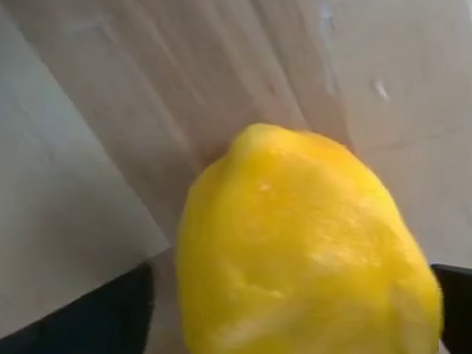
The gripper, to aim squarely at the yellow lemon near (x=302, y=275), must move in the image up.
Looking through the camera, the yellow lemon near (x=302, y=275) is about 7.4 centimeters away.
